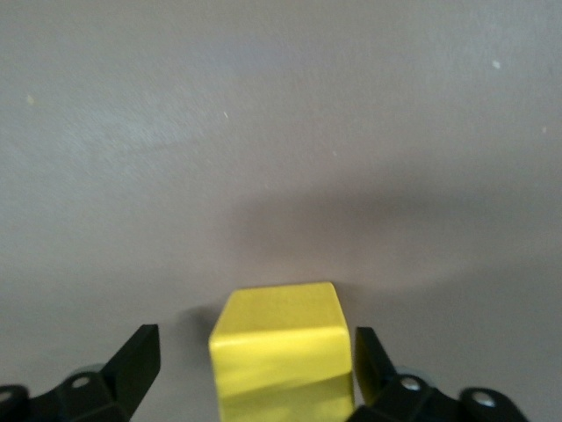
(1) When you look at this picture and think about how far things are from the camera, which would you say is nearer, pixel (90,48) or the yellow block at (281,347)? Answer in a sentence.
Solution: Measured from the camera, the closer of pixel (90,48) and the yellow block at (281,347) is the yellow block at (281,347).
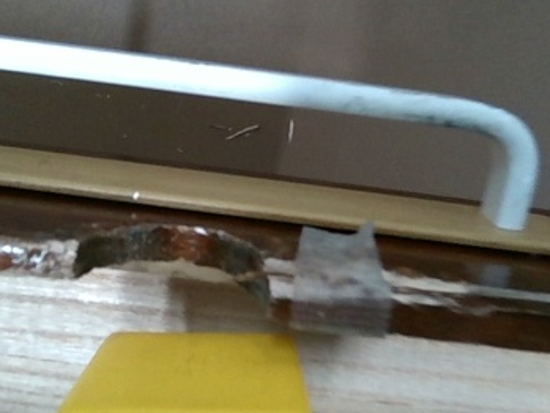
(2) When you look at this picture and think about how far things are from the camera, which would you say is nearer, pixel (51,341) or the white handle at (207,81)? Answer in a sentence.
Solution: Measured from the camera, the closer of pixel (51,341) and the white handle at (207,81) is the white handle at (207,81).
